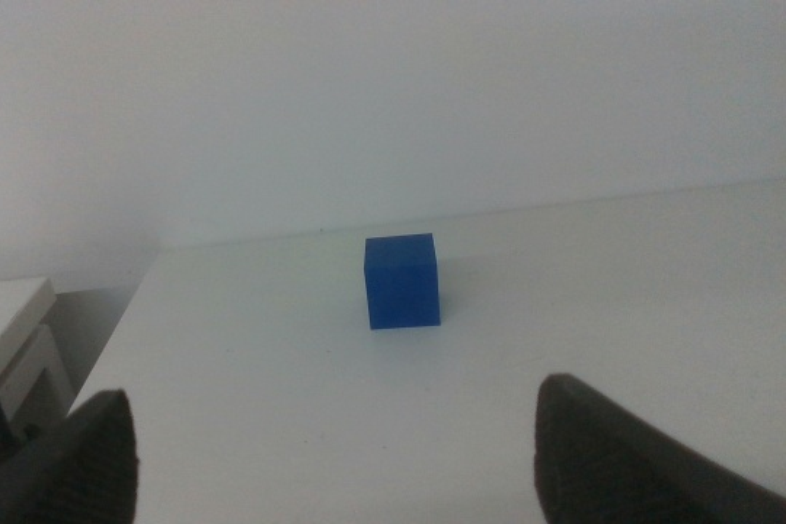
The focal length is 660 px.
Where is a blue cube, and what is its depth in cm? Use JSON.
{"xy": [402, 291], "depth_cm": 46.1}
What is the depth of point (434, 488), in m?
0.339
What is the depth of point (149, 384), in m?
0.465
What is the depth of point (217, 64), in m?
0.594
